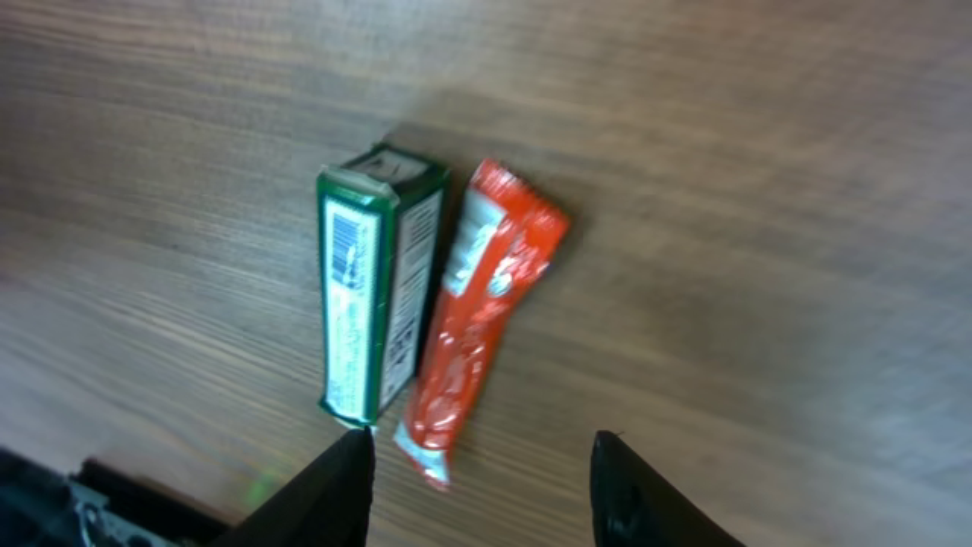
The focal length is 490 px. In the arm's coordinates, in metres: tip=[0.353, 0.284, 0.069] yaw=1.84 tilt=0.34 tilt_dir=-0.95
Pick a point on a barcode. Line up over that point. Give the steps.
Barcode: at (483, 213)
Spot straight below the gripper: (561, 259)
Offset right in the image ≈ -0.024 m
Offset up in the image ≈ 0.016 m
Image right, in the arm's axes = (cos(yaw), sin(yaw)) = (cos(1.84), sin(1.84)) = (-0.266, 0.964)
Image up, in the arm's axes = (-sin(yaw), cos(yaw)) = (-0.964, -0.266)
Move = offset right × image right + offset up × image up = -0.024 × (-0.266, 0.964) + 0.016 × (-0.964, -0.266) = (-0.009, -0.027) m
New position = tip + move = (0.353, 0.284) + (-0.009, -0.027) = (0.344, 0.257) m
Distance to move = √((-0.009)² + (-0.027)²) = 0.028 m
Lined up already (within 0.02 m)? 0.028 ≥ 0.02, so no
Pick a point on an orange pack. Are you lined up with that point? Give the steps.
Orange pack: at (511, 225)
Spot straight below the gripper: (561, 259)
Offset right in the image ≈ -0.015 m
Offset up in the image ≈ 0.014 m
Image right, in the arm's axes = (cos(yaw), sin(yaw)) = (cos(1.84), sin(1.84)) = (-0.266, 0.964)
Image up, in the arm's axes = (-sin(yaw), cos(yaw)) = (-0.964, -0.266)
Move = offset right × image right + offset up × image up = -0.015 × (-0.266, 0.964) + 0.014 × (-0.964, -0.266) = (-0.010, -0.018) m
New position = tip + move = (0.353, 0.284) + (-0.010, -0.018) = (0.343, 0.266) m
Distance to move = √((-0.010)² + (-0.018)²) = 0.021 m
Lined up (within 0.02 m)? 0.021 ≥ 0.02, so no
